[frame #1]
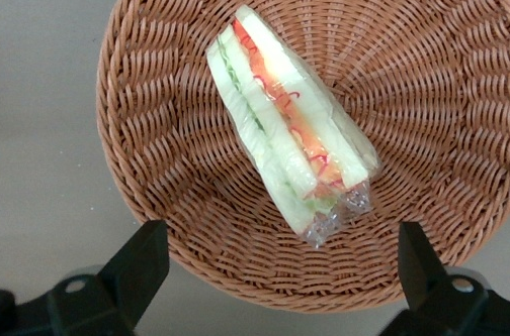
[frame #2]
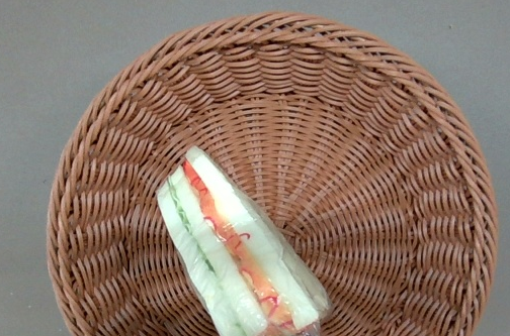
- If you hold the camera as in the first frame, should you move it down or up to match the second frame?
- Up.
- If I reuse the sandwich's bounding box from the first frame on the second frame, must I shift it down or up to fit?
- Down.
